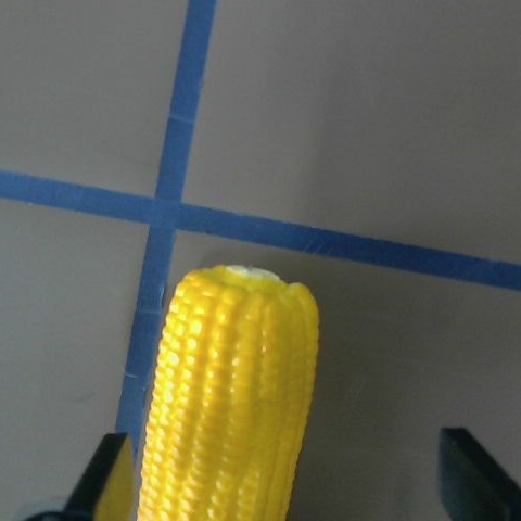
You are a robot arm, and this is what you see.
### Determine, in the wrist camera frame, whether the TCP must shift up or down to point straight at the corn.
Up.

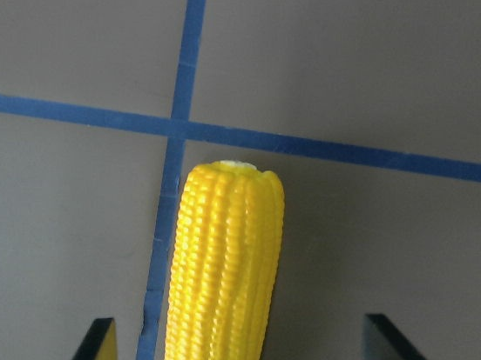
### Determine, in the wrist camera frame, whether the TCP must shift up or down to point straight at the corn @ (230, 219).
Up.

